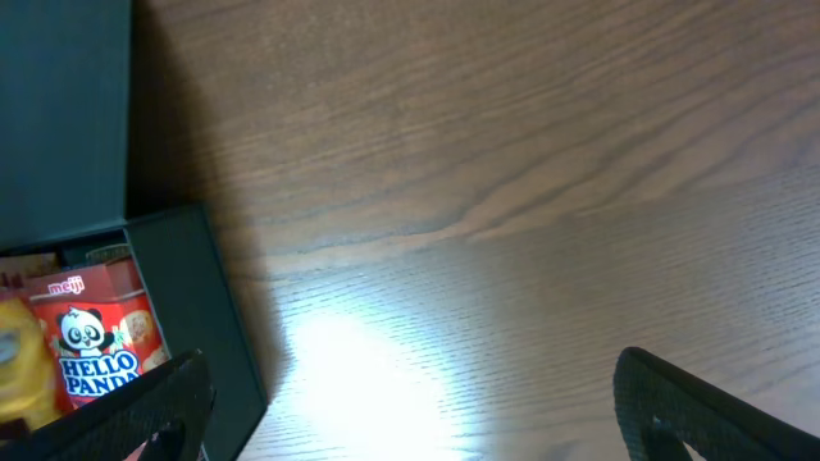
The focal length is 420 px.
left or right from the gripper to the red packet near (x=90, y=301): left
left or right from the gripper to the lid near (x=64, y=37): left
wrist-cam vertical offset from the gripper axis to the lid near (x=64, y=37): up: 2.9 inches
fingers to the lid near (x=64, y=37) forward along the gripper's pointing direction: 8.8 inches
